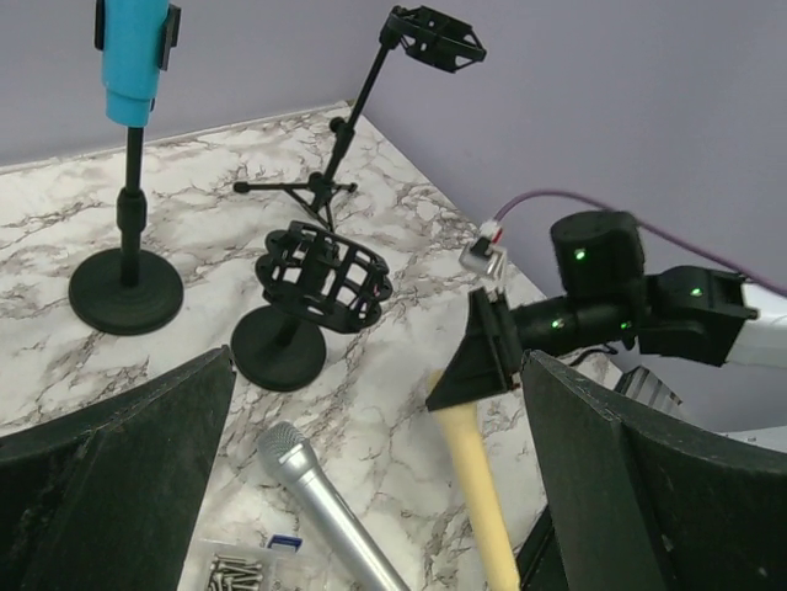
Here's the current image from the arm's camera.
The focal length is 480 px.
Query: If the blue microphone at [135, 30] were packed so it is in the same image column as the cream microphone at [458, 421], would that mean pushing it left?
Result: No.
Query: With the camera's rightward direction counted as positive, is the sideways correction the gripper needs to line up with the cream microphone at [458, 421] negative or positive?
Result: Positive.
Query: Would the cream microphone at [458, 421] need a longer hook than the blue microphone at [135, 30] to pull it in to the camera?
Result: Yes.
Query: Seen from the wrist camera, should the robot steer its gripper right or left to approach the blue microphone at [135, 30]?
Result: Left.
